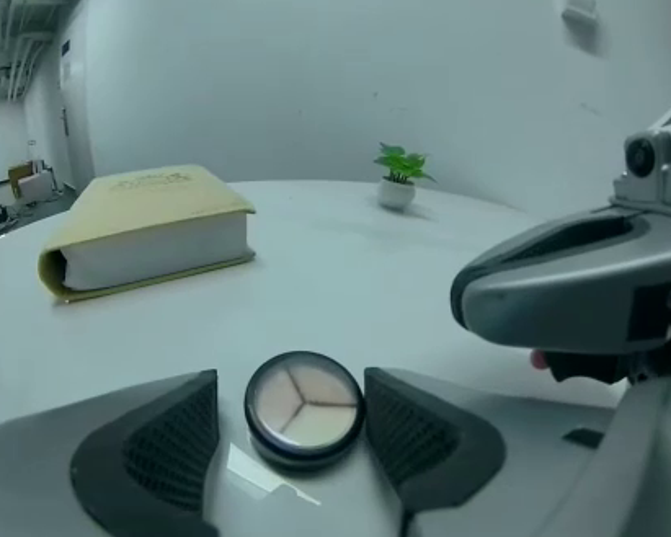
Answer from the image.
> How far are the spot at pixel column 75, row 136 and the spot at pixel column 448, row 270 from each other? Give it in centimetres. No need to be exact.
343 cm.
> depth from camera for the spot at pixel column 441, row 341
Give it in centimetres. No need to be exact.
17 cm.
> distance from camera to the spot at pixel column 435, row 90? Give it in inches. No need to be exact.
23 in.
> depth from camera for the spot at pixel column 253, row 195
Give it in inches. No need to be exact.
15 in.
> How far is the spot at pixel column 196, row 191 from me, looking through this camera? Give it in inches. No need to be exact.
8 in.
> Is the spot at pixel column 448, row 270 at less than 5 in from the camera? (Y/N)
N.
